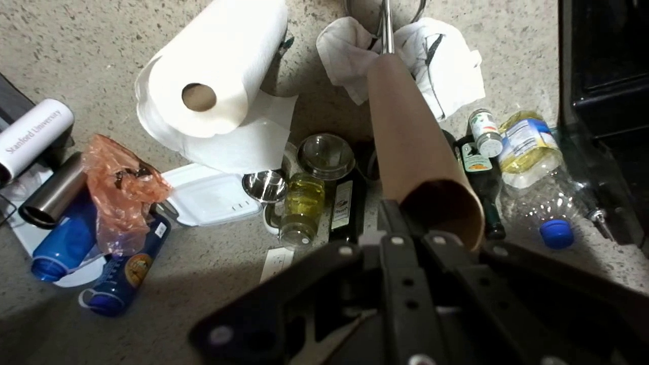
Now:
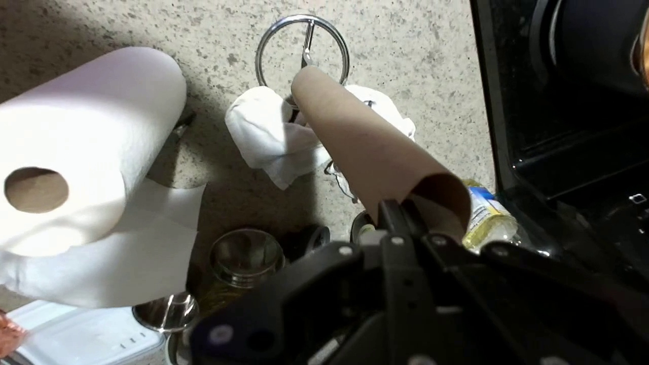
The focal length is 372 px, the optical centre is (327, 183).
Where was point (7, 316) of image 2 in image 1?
[162, 175]
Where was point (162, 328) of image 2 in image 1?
[261, 199]
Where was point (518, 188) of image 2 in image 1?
[577, 125]
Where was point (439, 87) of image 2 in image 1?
[512, 22]
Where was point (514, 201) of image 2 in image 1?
[572, 136]
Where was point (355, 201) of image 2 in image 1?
hidden
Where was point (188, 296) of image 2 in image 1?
[281, 179]
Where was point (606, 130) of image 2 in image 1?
out of view
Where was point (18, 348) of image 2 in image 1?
[168, 198]
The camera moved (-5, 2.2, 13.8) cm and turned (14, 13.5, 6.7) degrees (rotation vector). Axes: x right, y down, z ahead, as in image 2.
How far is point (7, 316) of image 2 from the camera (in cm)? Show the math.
Same point in image 1: (162, 175)
Lens distortion: small
Without the rotation = (162, 175) rotated by (-14, -13.5, -6.7) degrees = (40, 303)
Shift in x = 40 - 7 = 33 px
Pixels from centre = 40 - 327 = -287 px
Depth = (focal length × move right - pixels from centre × move ahead) / shift = (372 × (-5) - (-287) × 13.8) / 33 = (-1860 - (-3960.6)) / 33 = 2100.6 / 33 = 63.7 cm
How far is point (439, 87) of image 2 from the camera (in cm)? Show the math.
Same point in image 1: (512, 22)
Lens distortion: small
Without the rotation = (512, 22) rotated by (-14, -13.5, -6.7) degrees = (392, 117)
Shift in x = 392 - 439 = -47 px
Pixels from centre = 392 - 327 = 65 px
Depth = (focal length × move right - pixels from centre × move ahead) / shift = (372 × (-5) - 65 × 13.8) / (-47) = (-1860 - 897) / (-47) = -2757 / (-47) = 58.7 cm
